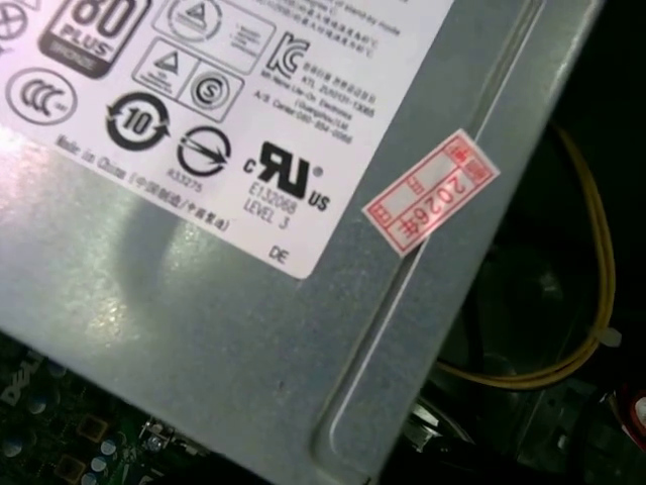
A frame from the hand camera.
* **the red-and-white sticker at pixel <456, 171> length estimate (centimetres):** 1.5
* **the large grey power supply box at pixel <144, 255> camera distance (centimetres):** 4.3
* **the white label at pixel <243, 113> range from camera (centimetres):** 4.5
